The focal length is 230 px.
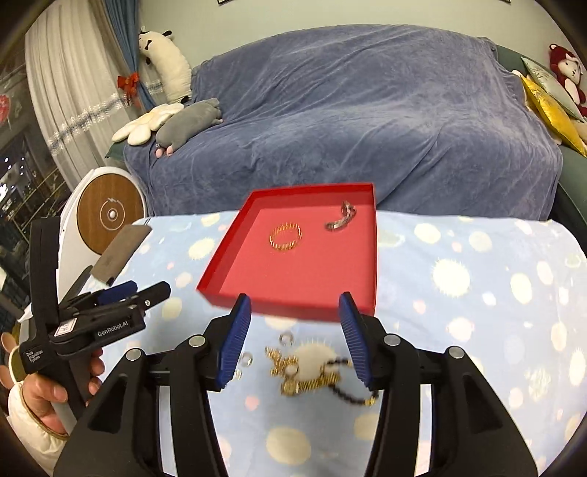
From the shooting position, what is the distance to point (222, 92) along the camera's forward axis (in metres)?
1.213

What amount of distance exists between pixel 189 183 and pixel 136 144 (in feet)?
1.571

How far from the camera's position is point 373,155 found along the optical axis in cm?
70.3

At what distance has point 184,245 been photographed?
0.452m

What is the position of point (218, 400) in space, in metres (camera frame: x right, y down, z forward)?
(-0.095, 0.202, 0.217)

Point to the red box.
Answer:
[286,300]

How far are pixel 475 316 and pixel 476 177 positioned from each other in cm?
64.7

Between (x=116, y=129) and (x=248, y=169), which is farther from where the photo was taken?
(x=116, y=129)

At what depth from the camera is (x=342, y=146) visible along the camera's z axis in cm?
72.7

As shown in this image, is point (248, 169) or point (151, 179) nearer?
point (248, 169)

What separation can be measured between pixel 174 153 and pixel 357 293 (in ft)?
3.760

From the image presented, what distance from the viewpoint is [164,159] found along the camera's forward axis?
3.368 feet

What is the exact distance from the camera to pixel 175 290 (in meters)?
0.365

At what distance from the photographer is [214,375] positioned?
64 mm

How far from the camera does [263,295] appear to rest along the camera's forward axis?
0.325m

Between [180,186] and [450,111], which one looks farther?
[180,186]

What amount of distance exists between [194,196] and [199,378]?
1.106m

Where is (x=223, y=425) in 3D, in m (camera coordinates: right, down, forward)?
(-0.084, 0.224, 0.191)
